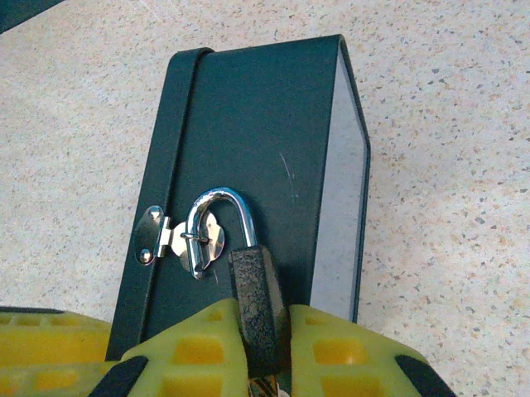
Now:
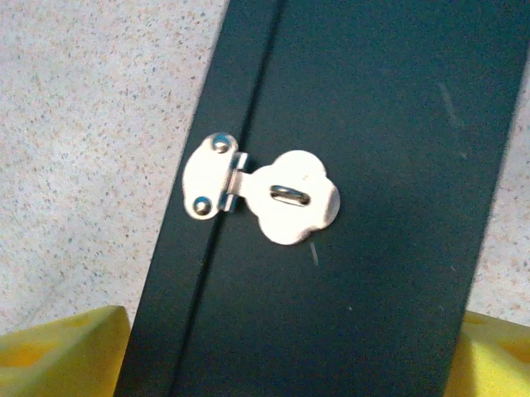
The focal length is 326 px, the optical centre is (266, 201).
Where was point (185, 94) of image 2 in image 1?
hidden
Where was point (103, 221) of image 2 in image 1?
hidden
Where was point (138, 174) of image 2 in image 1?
hidden
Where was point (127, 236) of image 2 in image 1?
hidden
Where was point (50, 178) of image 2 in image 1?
[77, 294]
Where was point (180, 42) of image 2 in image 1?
hidden
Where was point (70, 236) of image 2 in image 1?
hidden
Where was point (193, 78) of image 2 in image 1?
hidden
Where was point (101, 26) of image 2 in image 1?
[96, 165]
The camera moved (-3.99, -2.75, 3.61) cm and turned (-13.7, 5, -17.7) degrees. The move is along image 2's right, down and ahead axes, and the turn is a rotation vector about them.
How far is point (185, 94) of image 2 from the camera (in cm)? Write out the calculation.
In image 1: hidden, so can't triangulate
Depth by eye ≈ 23.9 cm
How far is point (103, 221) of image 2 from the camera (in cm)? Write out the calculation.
In image 1: hidden, so can't triangulate
Depth by eye ≈ 24.7 cm
